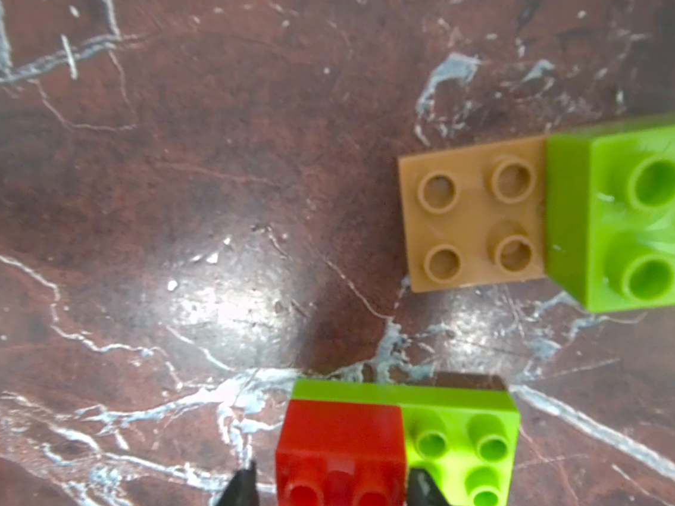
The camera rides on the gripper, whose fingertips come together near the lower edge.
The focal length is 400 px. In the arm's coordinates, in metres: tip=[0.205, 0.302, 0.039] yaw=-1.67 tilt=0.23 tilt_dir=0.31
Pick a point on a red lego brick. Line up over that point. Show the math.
Red lego brick: at (339, 441)
Spot straight below the gripper: (331, 486)
Error right in the image ~ 0.001 m
Error up in the image ~ 0.008 m
Image right, in the arm's axes = (cos(yaw), sin(yaw)) = (cos(-1.67), sin(-1.67)) = (-0.099, -0.995)
Image up, in the arm's axes = (-sin(yaw), cos(yaw)) = (0.995, -0.099)
Move = error right * image right + error up * image up = 0.001 * (-0.099, -0.995) + 0.008 * (0.995, -0.099) = (0.008, -0.002) m
New position = tip + move = (0.205, 0.302) + (0.008, -0.002) = (0.213, 0.300) m
Distance to move = sqrt(0.008**2 + (-0.002)**2) = 0.008 m
Lined up before the move (within 0.02 m)? 0.008 < 0.02, so yes
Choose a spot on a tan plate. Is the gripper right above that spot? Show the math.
Tan plate: at (471, 219)
Spot straight below the gripper: (331, 486)
Error right in the image ~ 0.030 m
Error up in the image ~ 0.058 m
Image right, in the arm's axes = (cos(yaw), sin(yaw)) = (cos(-1.67), sin(-1.67)) = (-0.099, -0.995)
Image up, in the arm's axes = (-sin(yaw), cos(yaw)) = (0.995, -0.099)
Move = error right * image right + error up * image up = 0.030 * (-0.099, -0.995) + 0.058 * (0.995, -0.099) = (0.055, -0.036) m
New position = tip + move = (0.205, 0.302) + (0.055, -0.036) = (0.260, 0.266) m
Distance to move = sqrt(0.055**2 + (-0.036)**2) = 0.066 m
Lined up (within 0.02 m)? 0.066 >= 0.02, so no
